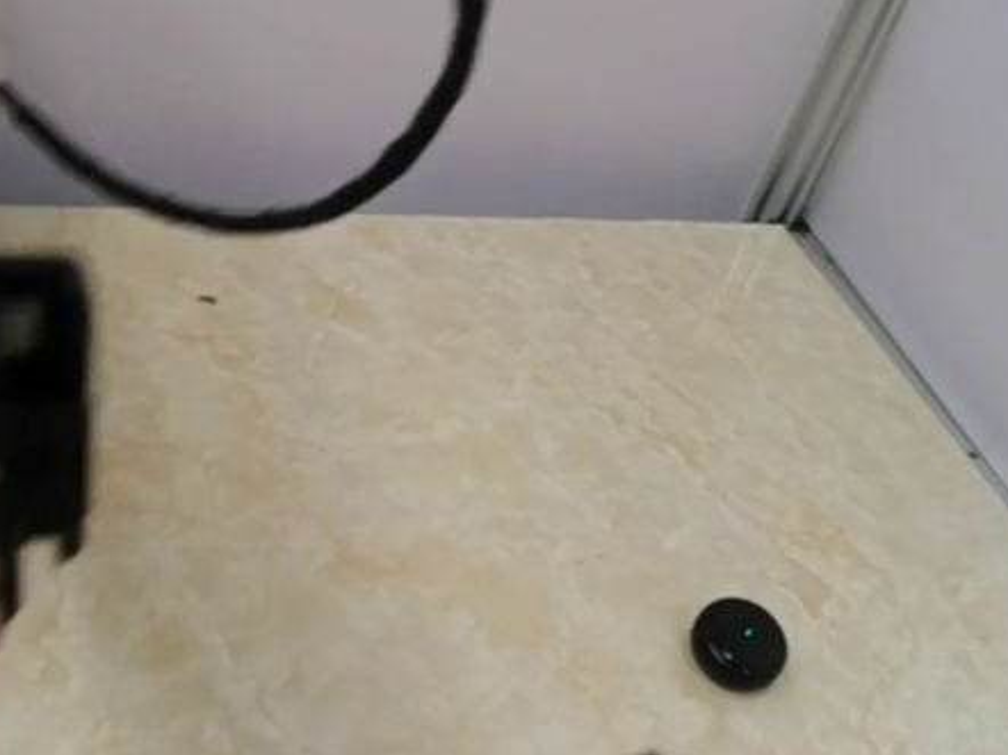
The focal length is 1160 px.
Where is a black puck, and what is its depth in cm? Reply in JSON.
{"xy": [742, 648], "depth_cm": 52.9}
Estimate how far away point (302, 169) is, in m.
0.812
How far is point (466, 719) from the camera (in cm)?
48.6
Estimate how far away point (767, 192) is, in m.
0.954
